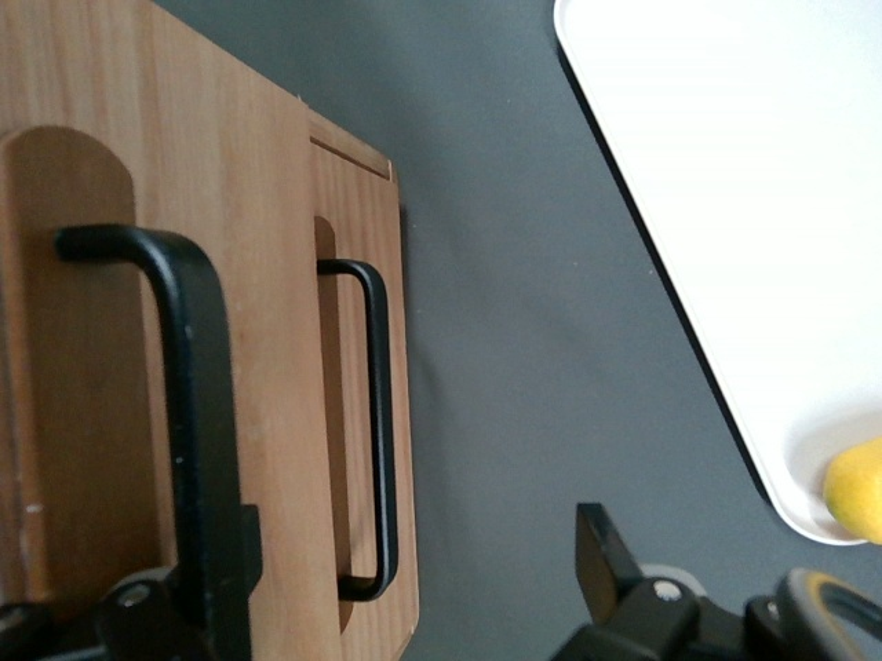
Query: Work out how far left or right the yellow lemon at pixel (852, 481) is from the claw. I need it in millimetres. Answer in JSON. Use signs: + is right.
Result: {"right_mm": 226}
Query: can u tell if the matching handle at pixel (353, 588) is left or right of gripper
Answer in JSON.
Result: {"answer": "left"}
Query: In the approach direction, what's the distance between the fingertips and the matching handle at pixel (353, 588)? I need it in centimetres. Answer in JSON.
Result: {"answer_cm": 9.7}
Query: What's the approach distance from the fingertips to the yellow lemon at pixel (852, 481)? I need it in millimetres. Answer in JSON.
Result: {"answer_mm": 124}
